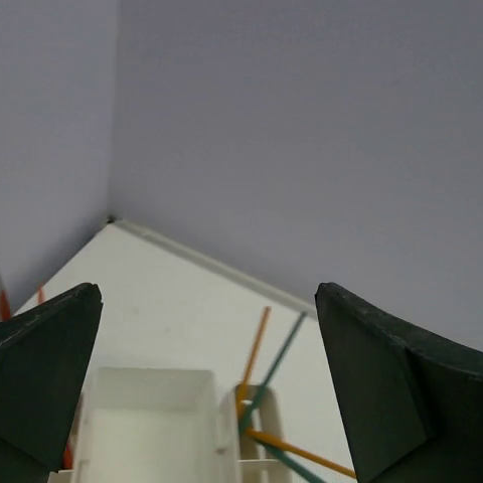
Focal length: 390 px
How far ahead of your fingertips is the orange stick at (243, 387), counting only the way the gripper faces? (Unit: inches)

Roughly 1.6 inches.

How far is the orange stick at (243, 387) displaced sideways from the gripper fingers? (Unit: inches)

1.0 inches right.

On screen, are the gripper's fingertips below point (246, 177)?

Yes.

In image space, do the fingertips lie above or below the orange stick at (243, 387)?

Above.

